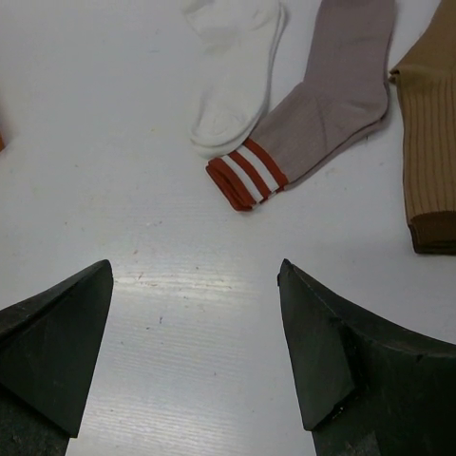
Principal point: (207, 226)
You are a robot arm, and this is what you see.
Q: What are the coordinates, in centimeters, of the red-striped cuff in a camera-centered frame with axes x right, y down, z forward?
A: (4.1, -5.1, 37.8)
